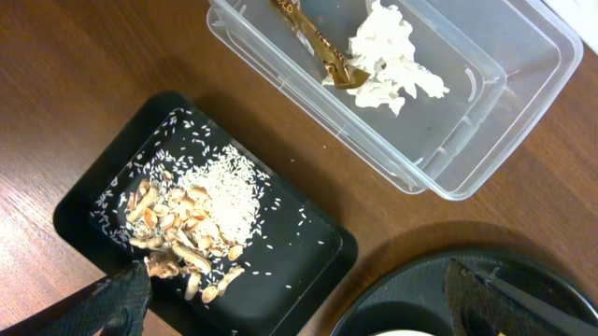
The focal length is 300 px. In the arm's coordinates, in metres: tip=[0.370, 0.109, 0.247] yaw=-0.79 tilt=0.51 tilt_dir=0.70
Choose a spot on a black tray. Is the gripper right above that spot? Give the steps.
Black tray: pixel (263, 308)
Going straight down, the gripper lands at: (287, 210)
Offset right in the image ≈ -0.026 m
Offset up in the image ≈ -0.112 m
Image right, in the arm's axes = (cos(yaw), sin(yaw)) = (cos(-0.79), sin(-0.79)) = (0.704, -0.710)
Image up, in the arm's axes = (-sin(yaw), cos(yaw)) = (0.710, 0.704)
Move = offset right × image right + offset up × image up = -0.026 × (0.704, -0.710) + (-0.112) × (0.710, 0.704) = (-0.098, -0.060) m
Target = tip + move = (0.370, 0.109) + (-0.098, -0.060) = (0.272, 0.049) m
Length of the move = √((-0.098)² + (-0.060)²) = 0.115 m
Lined up (within 0.02 m)? 0.115 ≥ 0.02, so no
